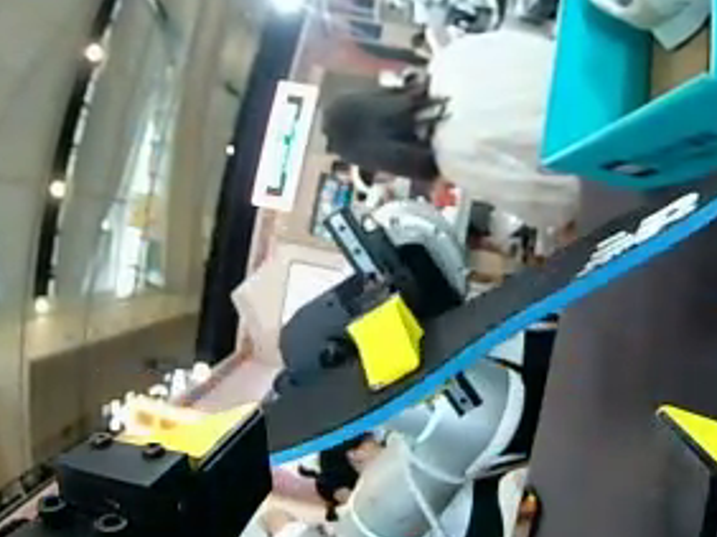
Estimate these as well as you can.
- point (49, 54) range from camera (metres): 4.72
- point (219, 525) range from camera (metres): 0.09
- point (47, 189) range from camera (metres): 5.15
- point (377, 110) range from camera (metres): 1.17
